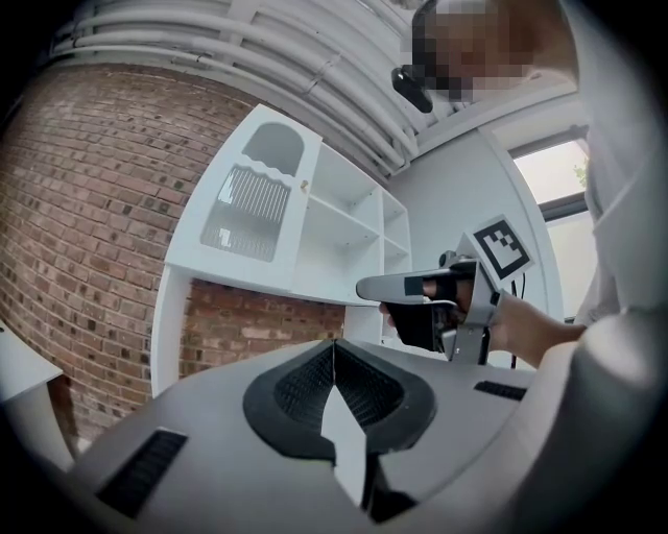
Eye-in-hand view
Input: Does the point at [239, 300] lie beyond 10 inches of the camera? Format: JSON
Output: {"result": true}
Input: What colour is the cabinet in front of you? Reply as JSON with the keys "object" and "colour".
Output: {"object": "cabinet", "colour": "white"}
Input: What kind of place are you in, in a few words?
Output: An indoor room with a brick wall
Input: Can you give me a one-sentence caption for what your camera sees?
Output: A person holds a gripper device with a square marker on it beside a cabinet with shelves and a paned door.
